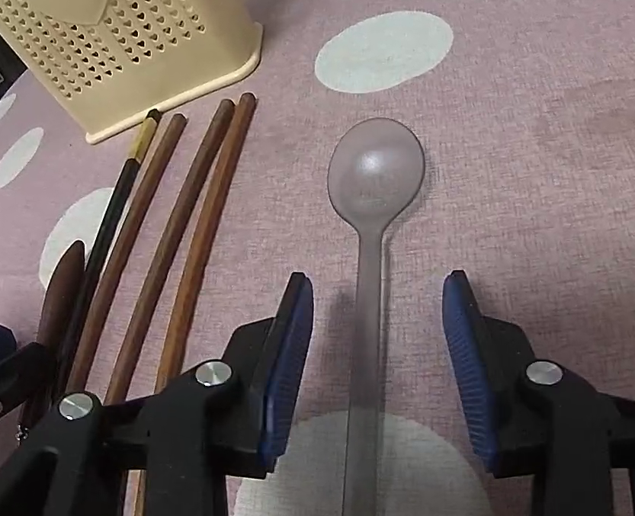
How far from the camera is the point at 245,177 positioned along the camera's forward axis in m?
0.201

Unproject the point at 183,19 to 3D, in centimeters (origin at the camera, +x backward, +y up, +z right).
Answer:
(-21.6, 12.1, -7.4)

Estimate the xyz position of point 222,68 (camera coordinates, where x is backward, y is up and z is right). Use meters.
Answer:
(-0.244, 0.104, -0.055)

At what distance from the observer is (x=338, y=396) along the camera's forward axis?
133 mm

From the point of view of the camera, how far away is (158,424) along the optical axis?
0.240 ft

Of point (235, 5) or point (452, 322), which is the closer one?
point (452, 322)

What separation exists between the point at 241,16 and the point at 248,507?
0.244 metres

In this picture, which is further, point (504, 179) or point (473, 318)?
point (504, 179)

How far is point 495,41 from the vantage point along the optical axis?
185 mm

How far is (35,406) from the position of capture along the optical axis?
6.68 inches

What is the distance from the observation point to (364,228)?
0.521 feet

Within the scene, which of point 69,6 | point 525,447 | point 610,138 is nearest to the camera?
point 525,447

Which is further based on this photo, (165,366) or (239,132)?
(239,132)

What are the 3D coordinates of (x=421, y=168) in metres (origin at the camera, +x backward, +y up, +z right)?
(-0.163, 0.032, 0.037)

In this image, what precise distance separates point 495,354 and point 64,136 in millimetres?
342

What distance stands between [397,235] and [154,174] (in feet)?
0.440

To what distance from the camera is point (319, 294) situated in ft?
0.504

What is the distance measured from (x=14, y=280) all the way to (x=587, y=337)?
28.2 cm

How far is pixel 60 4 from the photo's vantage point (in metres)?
0.197

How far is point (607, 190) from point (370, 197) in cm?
8.1

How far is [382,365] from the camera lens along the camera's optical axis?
5.21 inches

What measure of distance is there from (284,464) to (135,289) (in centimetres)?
10.3

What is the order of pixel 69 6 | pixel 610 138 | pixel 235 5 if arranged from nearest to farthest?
pixel 610 138, pixel 69 6, pixel 235 5
